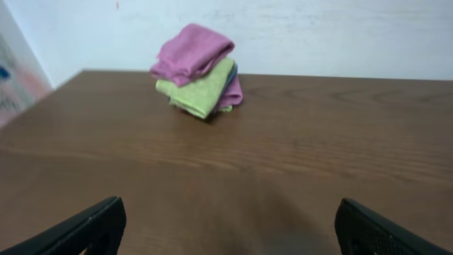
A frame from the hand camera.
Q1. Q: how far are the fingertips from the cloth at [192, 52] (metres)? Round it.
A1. 0.40 meters

